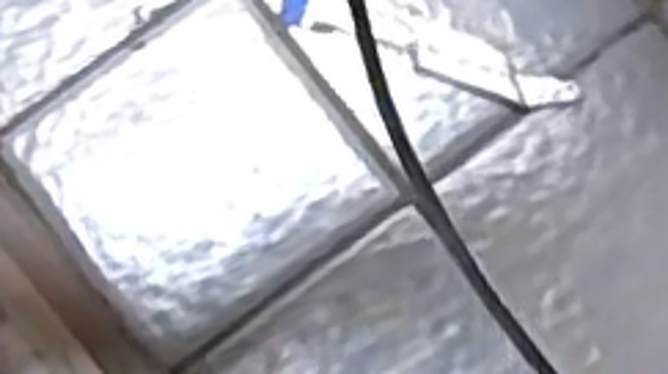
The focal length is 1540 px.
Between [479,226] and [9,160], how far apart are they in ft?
0.789

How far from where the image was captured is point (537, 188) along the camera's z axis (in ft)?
2.480

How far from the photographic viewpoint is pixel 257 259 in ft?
2.512

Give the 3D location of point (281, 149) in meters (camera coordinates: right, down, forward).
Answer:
(-0.026, -0.019, 0.773)

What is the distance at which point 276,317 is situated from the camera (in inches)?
29.84

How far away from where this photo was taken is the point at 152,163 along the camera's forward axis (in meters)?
0.780

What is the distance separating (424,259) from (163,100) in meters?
0.157

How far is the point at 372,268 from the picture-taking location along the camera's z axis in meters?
0.757

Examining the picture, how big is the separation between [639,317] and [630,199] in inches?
2.31

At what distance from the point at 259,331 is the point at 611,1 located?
0.798ft

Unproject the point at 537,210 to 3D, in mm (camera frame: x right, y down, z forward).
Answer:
(100, 11, 753)

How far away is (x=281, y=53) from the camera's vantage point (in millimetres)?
780

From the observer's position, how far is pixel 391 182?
75.9cm

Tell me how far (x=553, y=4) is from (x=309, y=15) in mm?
125

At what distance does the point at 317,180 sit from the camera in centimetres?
76.8

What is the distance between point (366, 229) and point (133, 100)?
13.8 centimetres

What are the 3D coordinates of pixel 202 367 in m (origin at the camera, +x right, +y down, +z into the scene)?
(-0.064, 0.088, 0.756)

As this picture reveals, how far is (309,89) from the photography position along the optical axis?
0.771 metres
